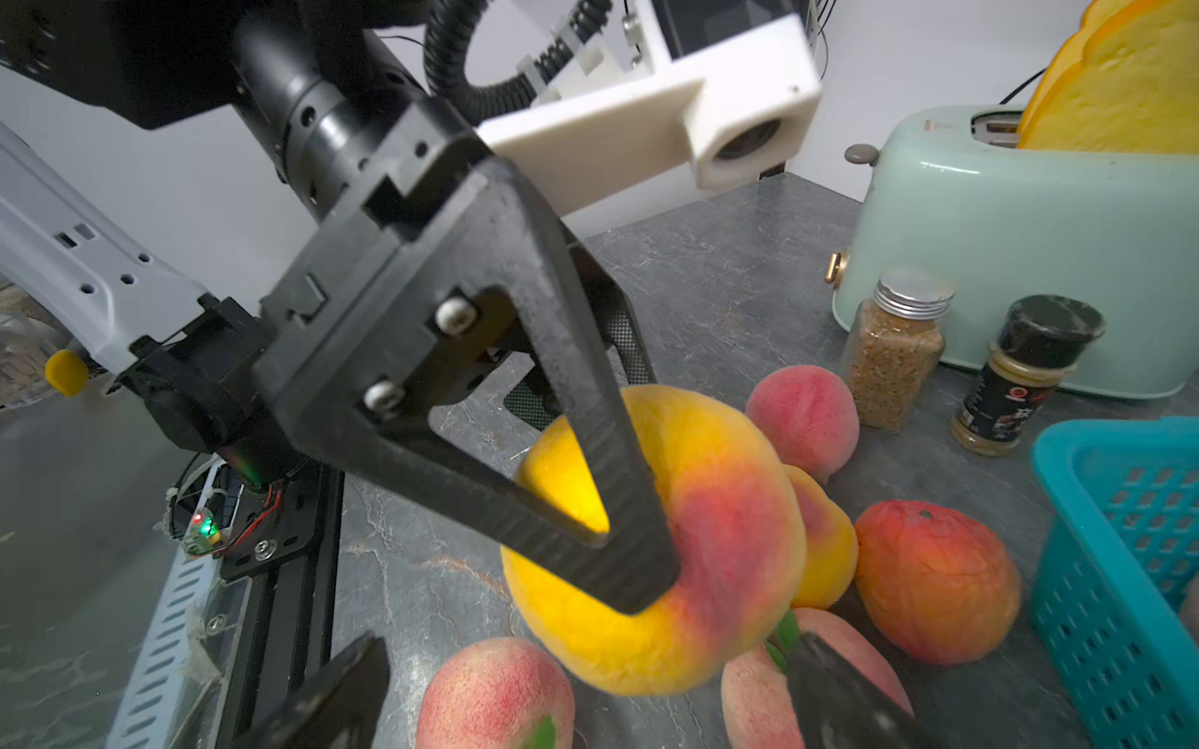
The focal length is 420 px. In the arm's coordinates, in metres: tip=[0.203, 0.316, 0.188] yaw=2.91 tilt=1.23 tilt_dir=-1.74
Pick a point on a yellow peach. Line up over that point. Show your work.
Yellow peach: pixel (713, 519)
Going straight down, the gripper lands at: (590, 611)
Gap right in the image ~ 0.029 m
Gap up in the image ~ 0.012 m
Image right, in the arm's axes = (cos(yaw), sin(yaw)) = (cos(2.91), sin(2.91)) = (-0.973, 0.230)
Image up, in the arm's axes = (-sin(yaw), cos(yaw)) = (-0.230, -0.973)
Move = gap right * image right + gap up * image up = 0.029 * (-0.973, 0.230) + 0.012 * (-0.230, -0.973) = (-0.031, -0.005) m
New position = tip + move = (0.203, 0.316) + (-0.031, -0.005) = (0.172, 0.311) m
Distance to move = sqrt((-0.031)**2 + (-0.005)**2) = 0.031 m
Lined up before the move (within 0.02 m)? 0.031 >= 0.02, so no
